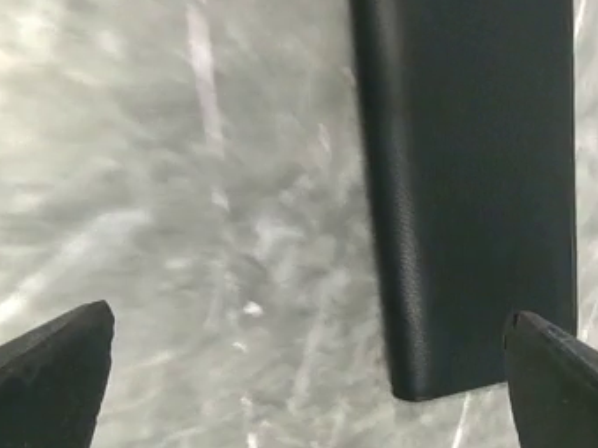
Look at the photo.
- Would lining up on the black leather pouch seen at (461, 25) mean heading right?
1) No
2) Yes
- 2
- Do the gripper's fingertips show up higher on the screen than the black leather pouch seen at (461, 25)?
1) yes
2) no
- 2
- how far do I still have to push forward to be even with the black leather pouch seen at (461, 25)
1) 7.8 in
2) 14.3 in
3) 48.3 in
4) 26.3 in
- 1
